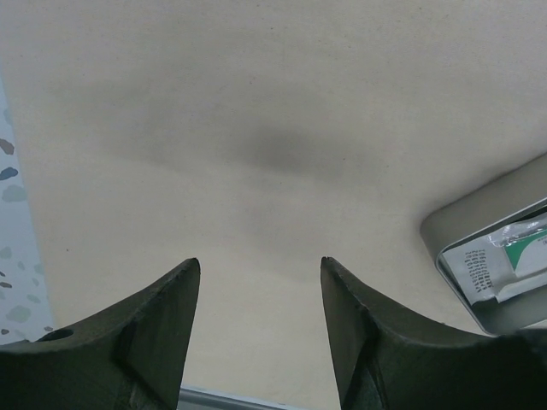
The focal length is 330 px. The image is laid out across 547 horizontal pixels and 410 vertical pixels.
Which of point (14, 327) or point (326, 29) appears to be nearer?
point (326, 29)

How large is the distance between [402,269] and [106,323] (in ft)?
0.61

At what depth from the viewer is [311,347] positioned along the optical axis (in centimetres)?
26.7

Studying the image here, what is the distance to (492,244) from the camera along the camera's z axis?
0.634 feet

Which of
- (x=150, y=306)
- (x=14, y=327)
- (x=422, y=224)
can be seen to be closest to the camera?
(x=150, y=306)

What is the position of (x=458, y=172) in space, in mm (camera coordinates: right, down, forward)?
(98, -20, 181)

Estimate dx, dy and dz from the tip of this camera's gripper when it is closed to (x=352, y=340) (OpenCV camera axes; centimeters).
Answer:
(2.9, 1.3, -5.6)

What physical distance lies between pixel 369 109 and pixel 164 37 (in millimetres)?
106

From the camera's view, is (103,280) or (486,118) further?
(103,280)

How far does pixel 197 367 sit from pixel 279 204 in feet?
0.62

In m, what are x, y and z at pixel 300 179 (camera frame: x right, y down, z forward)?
(0.012, -0.016, 0.191)

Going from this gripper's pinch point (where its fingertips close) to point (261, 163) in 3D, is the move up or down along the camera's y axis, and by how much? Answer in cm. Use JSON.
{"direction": "up", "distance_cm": 4.9}

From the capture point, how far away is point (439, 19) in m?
0.15

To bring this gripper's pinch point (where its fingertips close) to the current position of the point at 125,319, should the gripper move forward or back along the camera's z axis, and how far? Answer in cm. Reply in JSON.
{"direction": "back", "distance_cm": 6.6}

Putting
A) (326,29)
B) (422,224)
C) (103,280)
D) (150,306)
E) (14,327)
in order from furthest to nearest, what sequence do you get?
(14,327) > (103,280) > (422,224) > (326,29) > (150,306)

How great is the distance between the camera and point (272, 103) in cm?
17.1

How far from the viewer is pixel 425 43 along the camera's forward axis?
0.494ft

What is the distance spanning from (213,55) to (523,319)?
23.7cm

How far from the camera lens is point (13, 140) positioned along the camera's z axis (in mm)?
193

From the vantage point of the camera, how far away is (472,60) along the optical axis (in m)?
0.15

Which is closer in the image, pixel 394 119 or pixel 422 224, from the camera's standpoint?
pixel 394 119

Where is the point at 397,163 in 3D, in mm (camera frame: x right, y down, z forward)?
(65, -24, 181)

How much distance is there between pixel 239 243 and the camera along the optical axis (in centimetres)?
21.8

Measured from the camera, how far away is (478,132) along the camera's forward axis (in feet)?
0.56

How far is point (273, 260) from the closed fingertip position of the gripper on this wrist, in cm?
7.6

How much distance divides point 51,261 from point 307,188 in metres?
0.20

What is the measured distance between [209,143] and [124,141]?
0.162 ft
